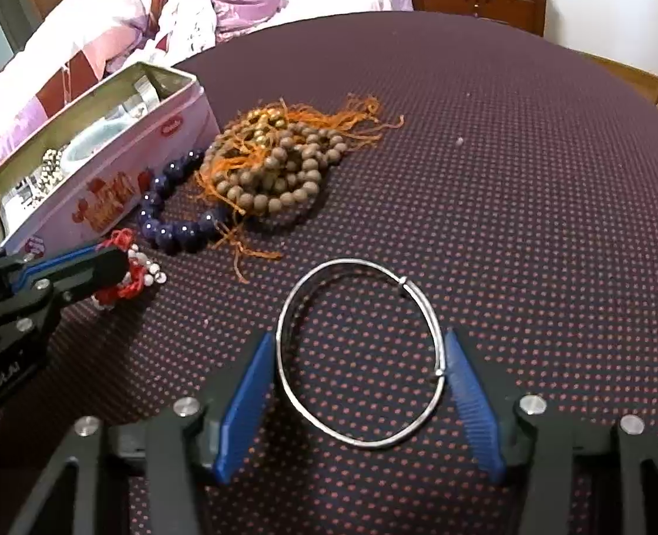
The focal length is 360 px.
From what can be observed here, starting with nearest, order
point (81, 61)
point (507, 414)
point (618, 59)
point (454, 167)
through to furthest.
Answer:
point (507, 414)
point (454, 167)
point (81, 61)
point (618, 59)

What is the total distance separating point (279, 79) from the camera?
268 mm

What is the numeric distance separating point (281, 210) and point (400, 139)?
3.31 inches

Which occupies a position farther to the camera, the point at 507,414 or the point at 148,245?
the point at 148,245

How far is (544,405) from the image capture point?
6.8cm

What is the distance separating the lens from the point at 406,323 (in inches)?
5.23

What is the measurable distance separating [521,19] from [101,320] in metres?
1.467

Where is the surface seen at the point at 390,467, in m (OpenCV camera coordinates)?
(0.019, 0.066, 0.103)

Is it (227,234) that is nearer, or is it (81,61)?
(227,234)

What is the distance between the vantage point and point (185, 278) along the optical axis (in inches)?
6.63

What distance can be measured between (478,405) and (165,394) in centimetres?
12.0

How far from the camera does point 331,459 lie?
10.9 centimetres

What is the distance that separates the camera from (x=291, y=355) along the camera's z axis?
0.135m

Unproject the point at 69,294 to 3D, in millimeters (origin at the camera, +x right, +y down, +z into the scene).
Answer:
(-112, 13, 125)

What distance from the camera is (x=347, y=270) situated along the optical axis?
15.1cm

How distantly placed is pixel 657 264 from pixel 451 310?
106mm

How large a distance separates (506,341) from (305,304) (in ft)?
0.263

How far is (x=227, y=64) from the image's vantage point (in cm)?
31.4

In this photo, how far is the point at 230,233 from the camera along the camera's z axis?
6.97 inches

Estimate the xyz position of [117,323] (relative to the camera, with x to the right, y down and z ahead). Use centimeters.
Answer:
(-10.9, 3.0, 16.1)

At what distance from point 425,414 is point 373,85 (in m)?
0.219

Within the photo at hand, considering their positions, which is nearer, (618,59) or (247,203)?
(247,203)

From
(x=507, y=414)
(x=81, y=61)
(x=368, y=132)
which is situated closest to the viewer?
(x=507, y=414)
